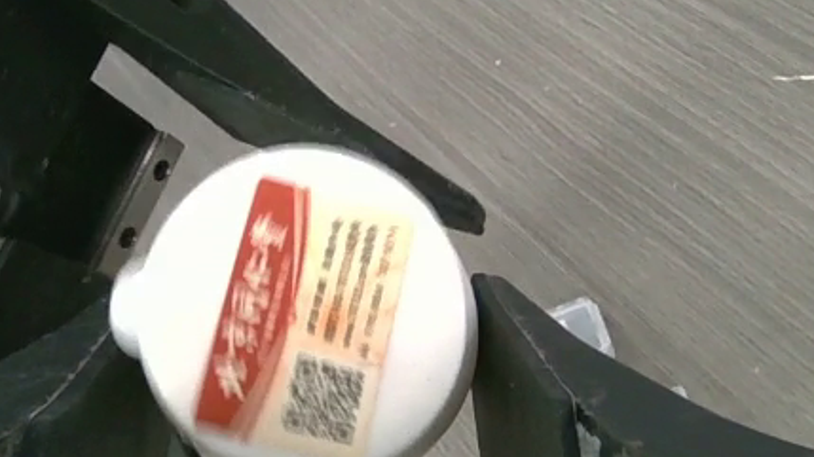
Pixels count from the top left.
Side to side, the width of the white pill bottle is about 4cm.
From the viewpoint of this photo, the white pill bottle is 10cm away.
